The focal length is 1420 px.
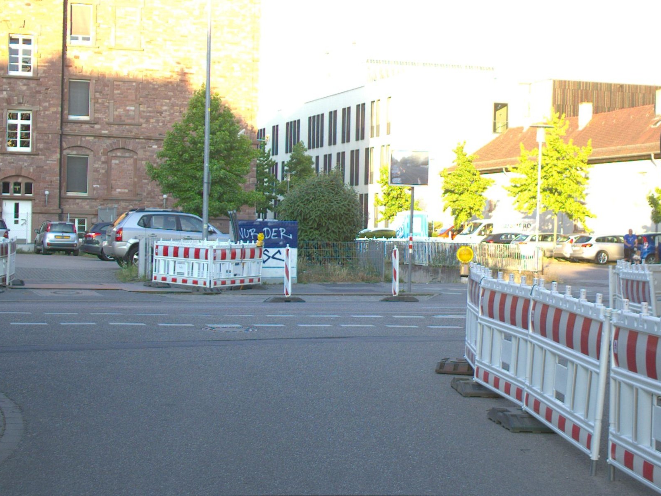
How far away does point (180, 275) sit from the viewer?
34112mm

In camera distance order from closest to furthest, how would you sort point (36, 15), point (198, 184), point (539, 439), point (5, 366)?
point (539, 439)
point (5, 366)
point (198, 184)
point (36, 15)

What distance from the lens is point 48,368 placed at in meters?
15.3

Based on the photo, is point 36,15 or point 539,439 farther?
point 36,15

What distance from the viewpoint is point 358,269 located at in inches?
1568

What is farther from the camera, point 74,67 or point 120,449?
point 74,67

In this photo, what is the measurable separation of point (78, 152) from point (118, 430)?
6158 centimetres

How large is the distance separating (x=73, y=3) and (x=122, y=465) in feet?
209

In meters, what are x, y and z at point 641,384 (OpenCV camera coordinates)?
(1.89, 0.82, 8.59)

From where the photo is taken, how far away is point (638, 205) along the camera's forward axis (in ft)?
252

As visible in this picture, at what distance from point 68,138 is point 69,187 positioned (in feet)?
8.13

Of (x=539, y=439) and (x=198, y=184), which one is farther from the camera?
(x=198, y=184)

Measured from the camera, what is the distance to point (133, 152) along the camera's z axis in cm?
7257

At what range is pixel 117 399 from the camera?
13033 mm

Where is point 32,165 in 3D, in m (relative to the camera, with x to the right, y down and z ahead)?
(-14.85, -4.07, 70.41)

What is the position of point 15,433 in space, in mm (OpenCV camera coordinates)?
(-2482, 1452, 11152)

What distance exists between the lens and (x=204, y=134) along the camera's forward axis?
7354 cm

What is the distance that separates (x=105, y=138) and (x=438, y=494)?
2554 inches

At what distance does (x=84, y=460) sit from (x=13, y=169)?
62.0 metres

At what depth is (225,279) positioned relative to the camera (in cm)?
3276

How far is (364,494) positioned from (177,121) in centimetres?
6546

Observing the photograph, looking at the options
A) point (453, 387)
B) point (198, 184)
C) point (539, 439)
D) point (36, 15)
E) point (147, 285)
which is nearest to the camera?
point (539, 439)

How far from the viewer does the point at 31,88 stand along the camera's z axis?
7034 centimetres
